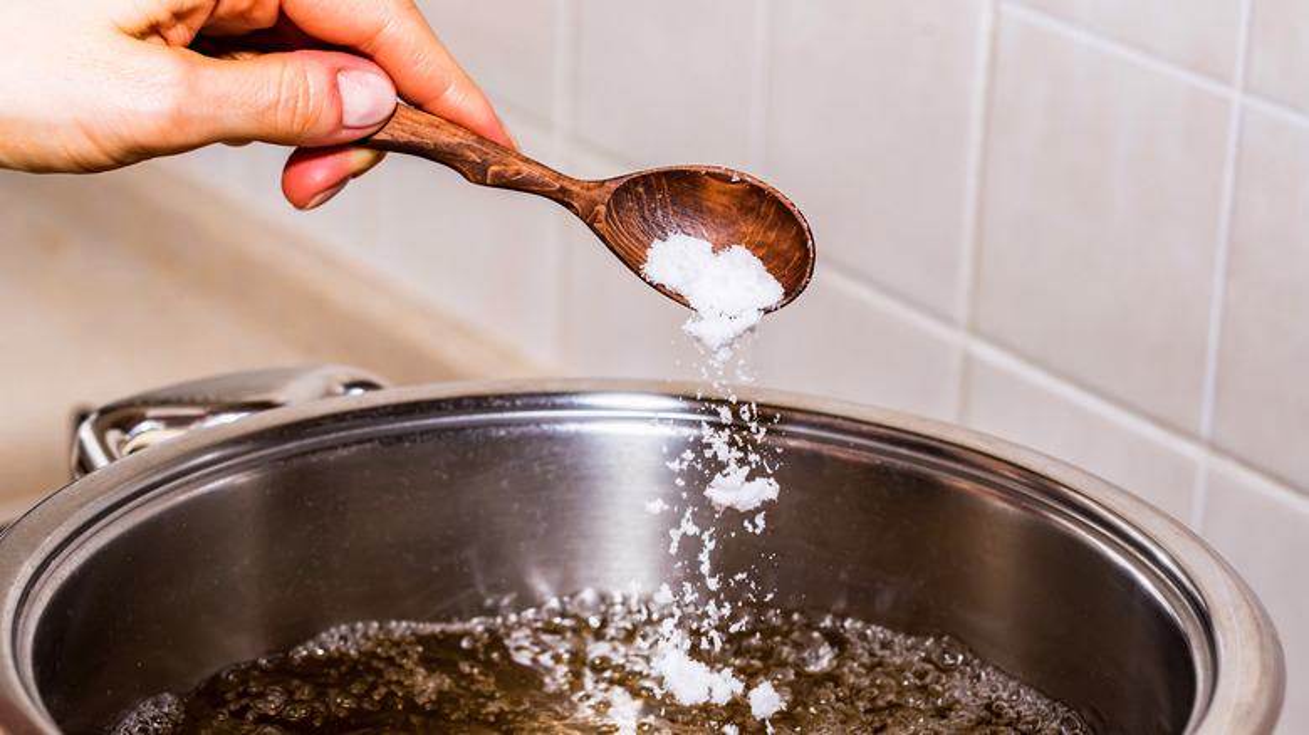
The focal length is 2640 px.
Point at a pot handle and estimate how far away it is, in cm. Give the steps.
Location: (203, 406)
Endpoints: (73, 440), (381, 380)
Apparent span = √((381 - 73)² + (440 - 380)²) = 314 px
True span ≈ 9.5 cm
Depth = focal length · true span / apparent span = 2640 · 9.5 / 314 = 79.9 cm
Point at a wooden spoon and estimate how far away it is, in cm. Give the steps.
Location: (628, 198)
Endpoints: (359, 141), (813, 249)
Apparent span = √((813 - 359)² + (249 - 141)²) = 467 px
True span ≈ 13.0 cm
Depth = focal length · true span / apparent span = 2640 · 13.0 / 467 = 73.5 cm
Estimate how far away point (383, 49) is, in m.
0.779
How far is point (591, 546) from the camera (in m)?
0.795
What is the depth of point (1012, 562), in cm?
74.0
